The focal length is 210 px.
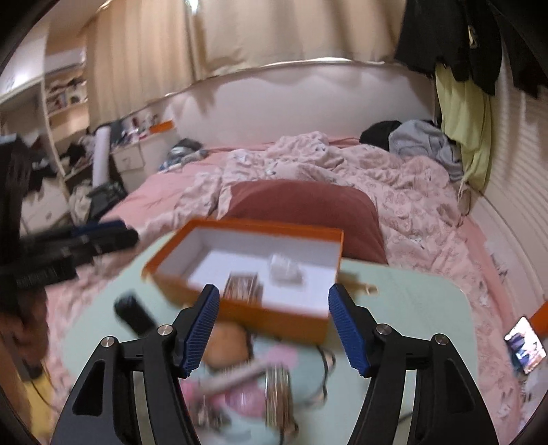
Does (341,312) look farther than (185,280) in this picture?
No

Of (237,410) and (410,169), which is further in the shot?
(410,169)

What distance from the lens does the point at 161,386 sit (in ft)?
0.146

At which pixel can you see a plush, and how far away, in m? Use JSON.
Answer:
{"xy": [225, 345], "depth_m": 0.184}

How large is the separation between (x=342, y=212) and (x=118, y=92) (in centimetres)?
210.2

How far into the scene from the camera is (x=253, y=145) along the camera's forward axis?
136.2 centimetres

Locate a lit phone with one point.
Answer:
(525, 343)

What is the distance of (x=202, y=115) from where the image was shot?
1307mm

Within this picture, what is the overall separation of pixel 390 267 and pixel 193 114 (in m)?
1.597

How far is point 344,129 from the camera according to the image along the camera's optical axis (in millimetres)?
1111

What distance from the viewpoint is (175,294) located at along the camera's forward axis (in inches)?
9.55

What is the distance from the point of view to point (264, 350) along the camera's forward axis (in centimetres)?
20.5

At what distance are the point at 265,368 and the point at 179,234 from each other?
0.230 metres

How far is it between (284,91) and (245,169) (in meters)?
0.647

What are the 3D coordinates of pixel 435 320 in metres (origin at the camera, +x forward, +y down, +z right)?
(0.189, 0.109, 0.201)

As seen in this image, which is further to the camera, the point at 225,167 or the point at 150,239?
the point at 225,167

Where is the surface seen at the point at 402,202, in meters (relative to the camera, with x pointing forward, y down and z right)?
(0.503, -0.085, 0.359)

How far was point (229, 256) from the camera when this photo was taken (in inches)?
13.29

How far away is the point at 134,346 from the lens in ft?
0.208
